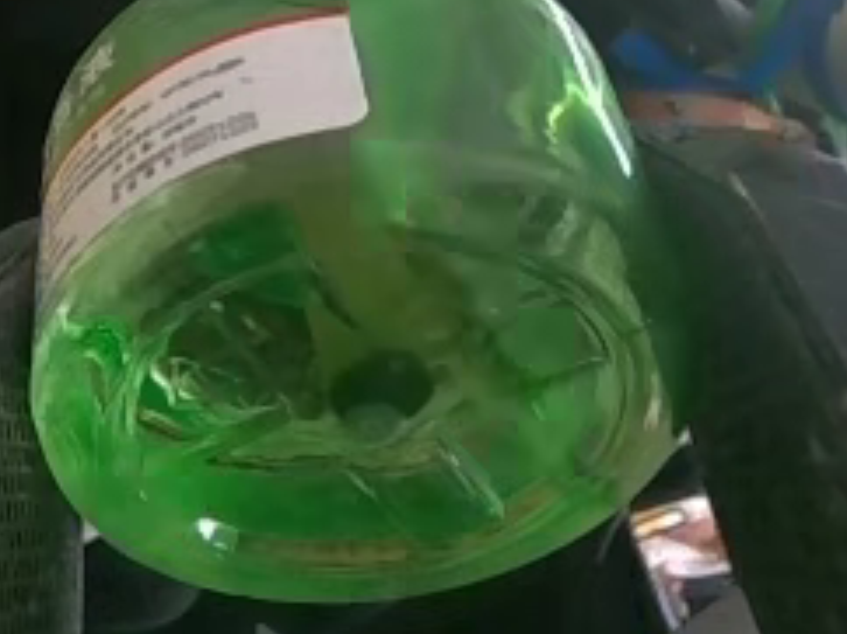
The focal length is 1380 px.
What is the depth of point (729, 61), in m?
0.394
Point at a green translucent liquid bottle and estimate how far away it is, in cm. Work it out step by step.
Location: (351, 352)
Endpoints: (43, 245), (659, 245)
Apparent span = 659 - 43 = 616 px
Real span ≈ 3.8 cm
Distance from the camera = focal length × real span / apparent span = 1380 × 3.8 / 616 = 8.5 cm
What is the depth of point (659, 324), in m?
0.087
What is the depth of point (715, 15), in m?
0.391
